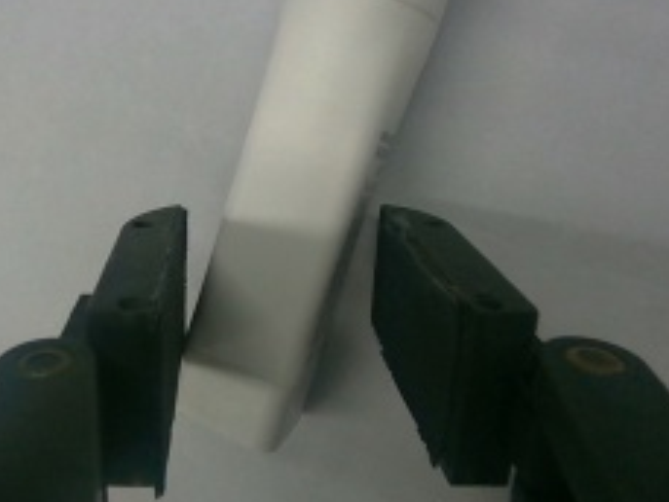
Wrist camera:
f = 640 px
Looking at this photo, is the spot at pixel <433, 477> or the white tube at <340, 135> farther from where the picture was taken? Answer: spot at pixel <433, 477>
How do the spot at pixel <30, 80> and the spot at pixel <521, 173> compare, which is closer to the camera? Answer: spot at pixel <521, 173>
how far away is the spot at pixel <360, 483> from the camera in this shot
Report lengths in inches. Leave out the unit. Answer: 4.6
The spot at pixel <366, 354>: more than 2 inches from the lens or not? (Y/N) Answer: Y
